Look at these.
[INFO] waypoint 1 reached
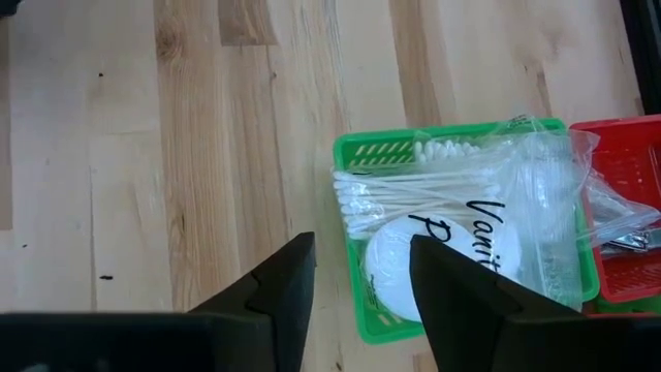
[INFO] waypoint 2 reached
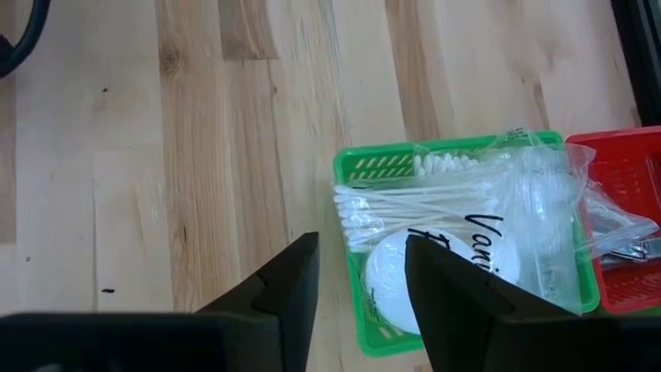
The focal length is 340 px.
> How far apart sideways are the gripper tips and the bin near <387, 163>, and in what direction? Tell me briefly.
2.2 cm to the right.
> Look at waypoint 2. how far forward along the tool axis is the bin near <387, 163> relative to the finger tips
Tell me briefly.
9.5 cm.
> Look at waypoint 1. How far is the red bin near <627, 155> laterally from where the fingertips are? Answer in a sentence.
My estimate is 24.1 cm to the right.
